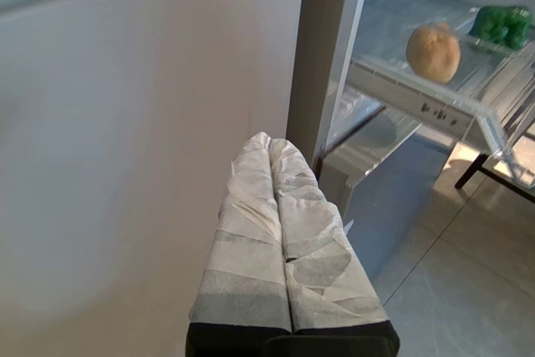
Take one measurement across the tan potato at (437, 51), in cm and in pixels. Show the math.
Physical size ≈ 7.5 cm
Endpoints: (408, 42), (460, 59)
Size in the image = sqrt((460 - 408)^2 + (59 - 42)^2) = 55 px
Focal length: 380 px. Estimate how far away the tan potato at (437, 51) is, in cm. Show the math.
Distance = focal length * physical size / size in the image = 380 * 7.5 / 55 = 51.8 cm
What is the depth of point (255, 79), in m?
0.387
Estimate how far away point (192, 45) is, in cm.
30.2
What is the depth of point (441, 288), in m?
1.252
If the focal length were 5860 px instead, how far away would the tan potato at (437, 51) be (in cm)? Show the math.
Distance = focal length * physical size / size in the image = 5860 * 7.5 / 55 = 799.1 cm
